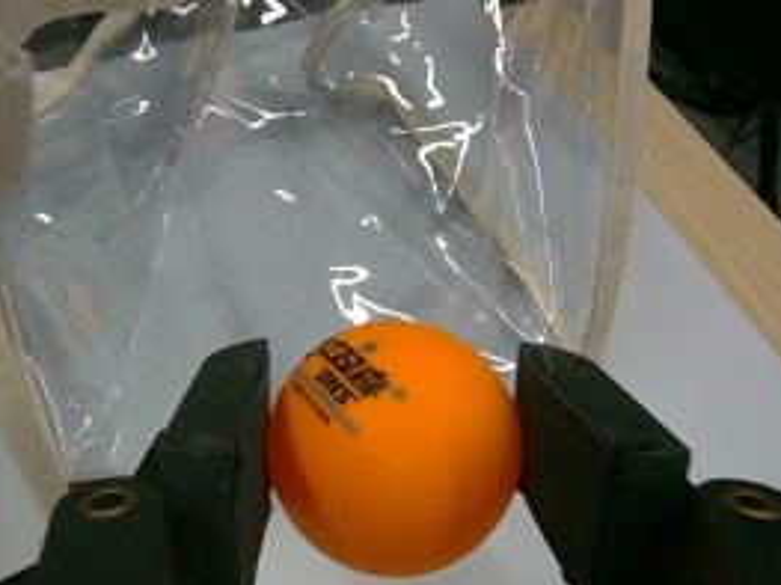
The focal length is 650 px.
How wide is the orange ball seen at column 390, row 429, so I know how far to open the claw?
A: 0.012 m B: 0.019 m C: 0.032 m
C

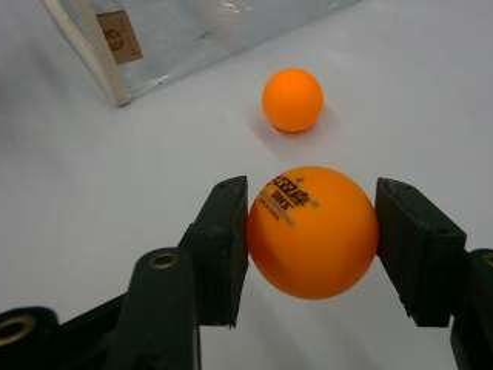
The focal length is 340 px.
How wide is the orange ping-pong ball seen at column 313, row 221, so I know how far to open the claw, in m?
0.032 m

